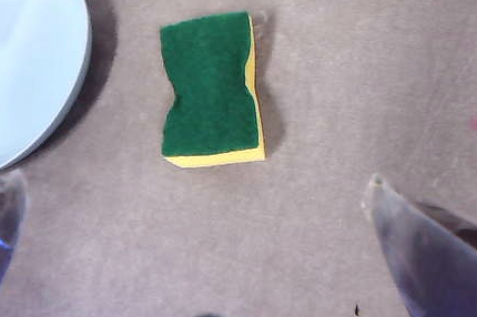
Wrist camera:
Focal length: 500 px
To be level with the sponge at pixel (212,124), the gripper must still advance 7 in.
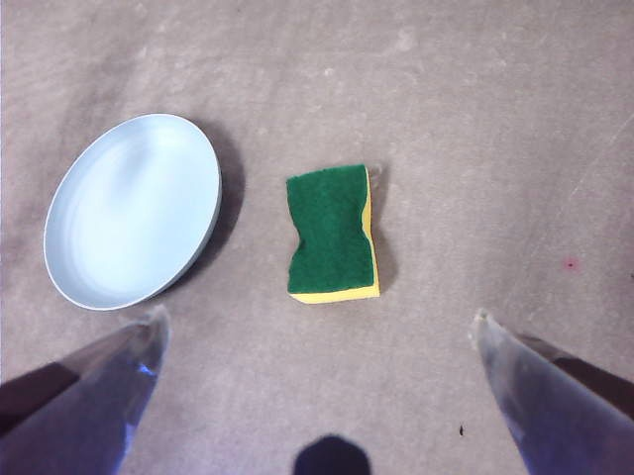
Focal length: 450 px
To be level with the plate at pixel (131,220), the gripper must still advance 12 in.
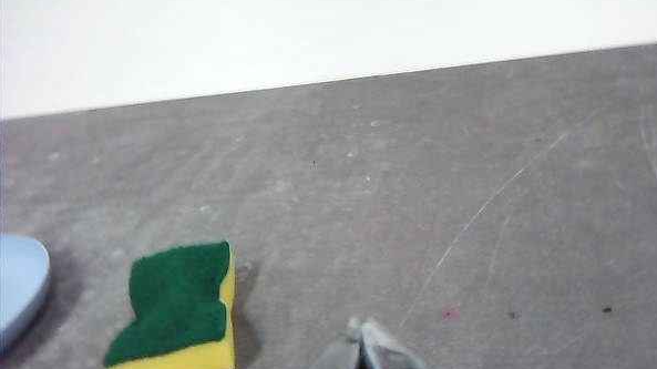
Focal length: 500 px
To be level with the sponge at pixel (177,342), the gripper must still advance 5 in.
